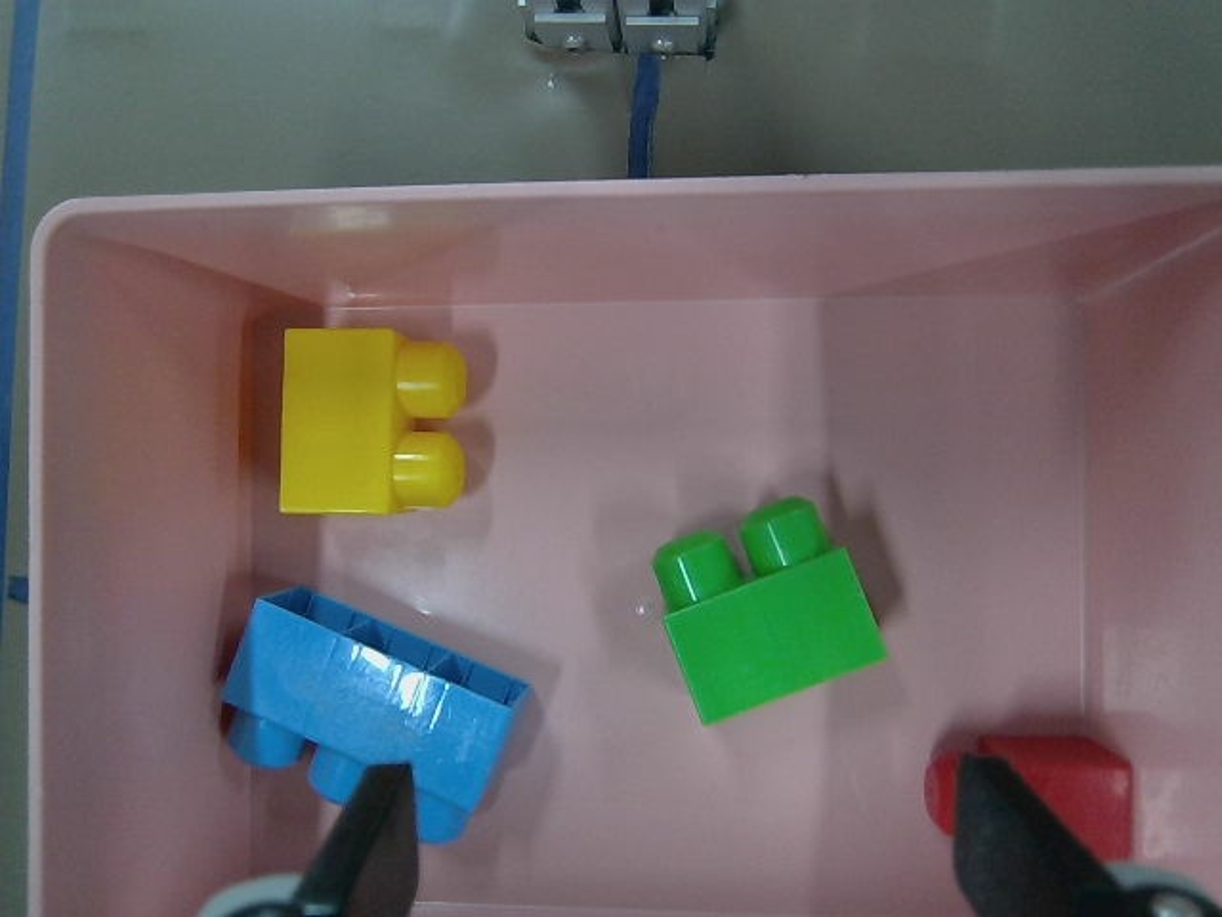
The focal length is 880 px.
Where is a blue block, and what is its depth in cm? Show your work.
Position in the image: (325, 677)
Endpoints: (235, 657), (494, 770)
Apparent size = √((494 − 235)² + (770 − 657)²) = 283 px
Actual size ≈ 9.4 cm
Depth = focal length × actual size / apparent size = 880 × 9.4 / 283 = 29.2 cm
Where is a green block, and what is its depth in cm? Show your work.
Position in the image: (753, 640)
Endpoints: (670, 641), (854, 571)
Apparent size = √((854 − 670)² + (641 − 571)²) = 197 px
Actual size ≈ 6.3 cm
Depth = focal length × actual size / apparent size = 880 × 6.3 / 197 = 28.1 cm
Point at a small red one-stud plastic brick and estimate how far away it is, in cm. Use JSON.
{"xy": [1079, 778], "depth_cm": 27.8}
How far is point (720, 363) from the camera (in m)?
0.315
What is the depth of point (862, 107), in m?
0.315
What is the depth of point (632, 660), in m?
0.316
